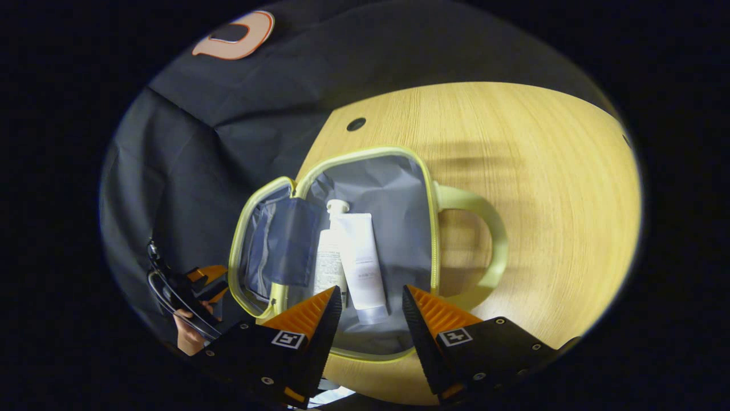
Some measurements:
Query: Give me the direct distance from the white tube at <360, 260> to the white pump bottle at <329, 262>. [millimeters] A rough figure will do.
Result: Approximately 45 mm
Query: Give me the direct distance from the point at <307, 282> to the point at <327, 133>. [millimeters] A rough figure will do.
Result: Approximately 438 mm
Query: Give me the direct distance from the point at <384, 149> to the point at <252, 170>. [millimeters] A rough figure will do.
Result: Approximately 621 mm
Query: Give me the direct distance from the point at <305, 119> to the point at <481, 137>. [millimeters] A rough figure will do.
Result: Approximately 530 mm
Query: How far does the camera sit from the white pump bottle at <329, 262>? [millimeters] A rough figure will do.
Result: Approximately 234 mm
